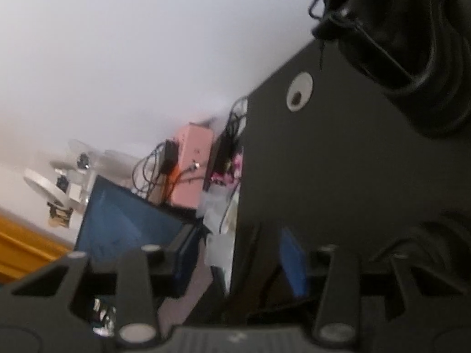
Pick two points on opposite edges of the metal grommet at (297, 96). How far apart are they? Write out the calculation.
Actual size ≈ 6.1 cm
Opposite edges: (290, 111), (309, 73)
Size in pixels = √((309 - 290)² + (111 - 73)²) = 42 px
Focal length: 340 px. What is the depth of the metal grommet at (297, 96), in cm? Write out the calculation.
Distance from the camera = focal length · actual size / size in pixels = 340 · 6.1 / 42 = 49.4 cm
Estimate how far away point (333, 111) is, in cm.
40.1
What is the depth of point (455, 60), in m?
0.222
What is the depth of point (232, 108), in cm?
70.3
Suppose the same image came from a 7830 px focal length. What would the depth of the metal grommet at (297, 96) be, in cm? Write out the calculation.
Distance from the camera = focal length · actual size / size in pixels = 7830 · 6.1 / 42 = 1137.2 cm
